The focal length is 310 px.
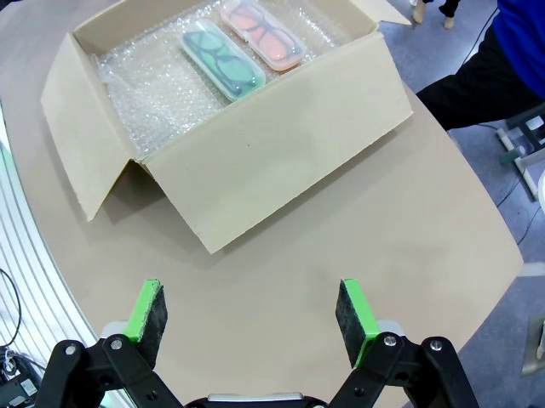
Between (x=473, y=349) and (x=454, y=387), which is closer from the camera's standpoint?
(x=454, y=387)

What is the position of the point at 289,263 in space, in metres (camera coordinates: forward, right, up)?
(0.382, 0.021, -0.066)

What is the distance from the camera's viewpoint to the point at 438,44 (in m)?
1.448

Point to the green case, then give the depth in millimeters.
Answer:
[222, 59], 398 millimeters

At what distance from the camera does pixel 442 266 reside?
0.395m

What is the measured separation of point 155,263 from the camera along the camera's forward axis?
0.370 meters

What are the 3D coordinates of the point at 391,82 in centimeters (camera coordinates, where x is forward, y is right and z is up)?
(37.1, 15.9, 17.2)

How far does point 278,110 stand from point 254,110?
0.028 meters

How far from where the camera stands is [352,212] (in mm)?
399

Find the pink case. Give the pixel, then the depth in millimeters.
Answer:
(261,32), 409 millimeters

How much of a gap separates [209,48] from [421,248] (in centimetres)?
42.1

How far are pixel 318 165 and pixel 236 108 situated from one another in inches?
4.68

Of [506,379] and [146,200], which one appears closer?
[146,200]

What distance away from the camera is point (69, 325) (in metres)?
0.344

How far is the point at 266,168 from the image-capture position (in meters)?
0.340

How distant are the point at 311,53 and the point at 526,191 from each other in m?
1.633

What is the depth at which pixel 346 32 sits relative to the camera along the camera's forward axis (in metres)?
0.406

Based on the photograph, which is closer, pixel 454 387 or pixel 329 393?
pixel 454 387

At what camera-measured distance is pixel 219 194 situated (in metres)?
0.329
